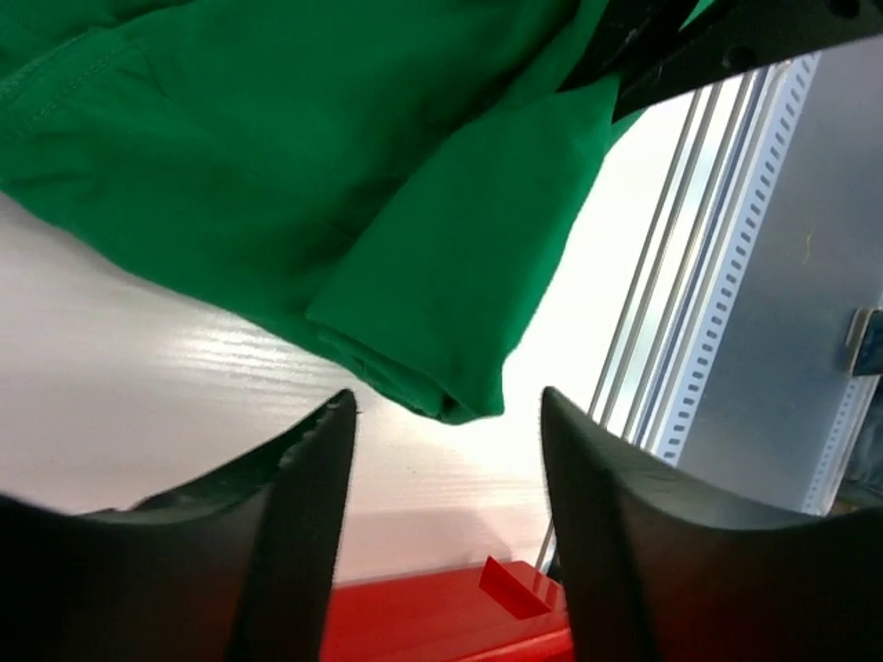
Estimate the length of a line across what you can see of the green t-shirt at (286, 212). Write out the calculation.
True size ≈ 15.9 cm
Endpoints: (33, 212), (577, 212)
Size in pixels = 577 − 33 = 544 px
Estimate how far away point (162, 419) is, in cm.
19.5
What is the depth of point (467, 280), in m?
0.169
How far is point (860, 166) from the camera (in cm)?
50.0
